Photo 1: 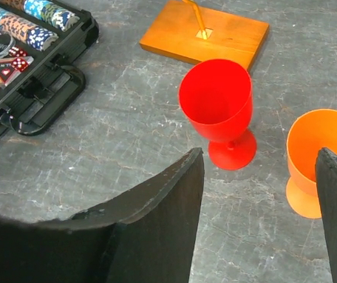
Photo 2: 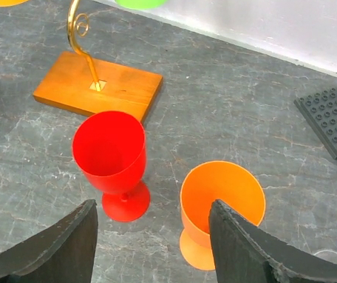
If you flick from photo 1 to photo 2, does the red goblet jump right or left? left
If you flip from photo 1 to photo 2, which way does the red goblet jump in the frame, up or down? down
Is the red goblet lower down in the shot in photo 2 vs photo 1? yes
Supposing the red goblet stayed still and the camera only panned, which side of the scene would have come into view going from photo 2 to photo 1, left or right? left
